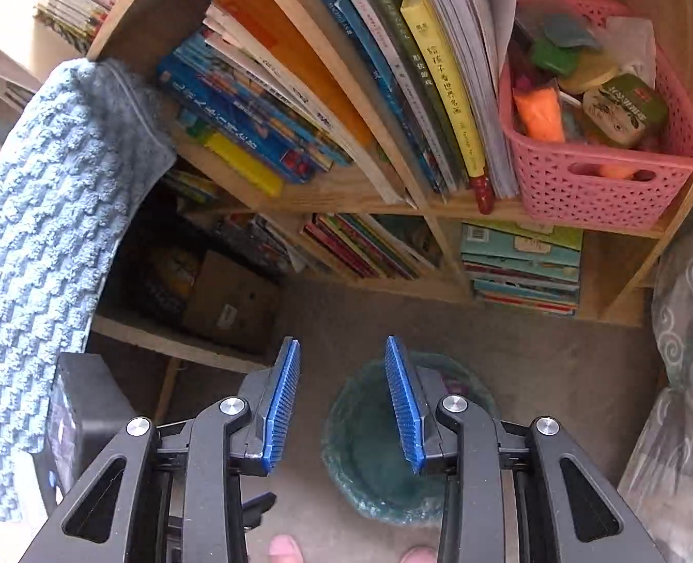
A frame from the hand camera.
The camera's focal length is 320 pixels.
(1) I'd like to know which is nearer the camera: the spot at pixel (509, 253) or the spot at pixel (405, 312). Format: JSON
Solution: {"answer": "spot at pixel (509, 253)"}
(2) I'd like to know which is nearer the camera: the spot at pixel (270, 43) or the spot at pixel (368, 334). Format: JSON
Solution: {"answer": "spot at pixel (270, 43)"}
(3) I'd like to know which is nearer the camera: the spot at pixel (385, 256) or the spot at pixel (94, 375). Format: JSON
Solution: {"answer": "spot at pixel (94, 375)"}
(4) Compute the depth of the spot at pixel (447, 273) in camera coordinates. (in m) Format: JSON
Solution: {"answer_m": 0.688}
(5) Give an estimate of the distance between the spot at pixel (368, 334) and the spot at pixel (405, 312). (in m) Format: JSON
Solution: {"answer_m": 0.103}
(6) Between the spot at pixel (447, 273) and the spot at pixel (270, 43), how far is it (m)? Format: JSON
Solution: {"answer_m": 0.598}
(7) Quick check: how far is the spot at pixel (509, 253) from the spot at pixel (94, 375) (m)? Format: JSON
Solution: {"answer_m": 0.487}
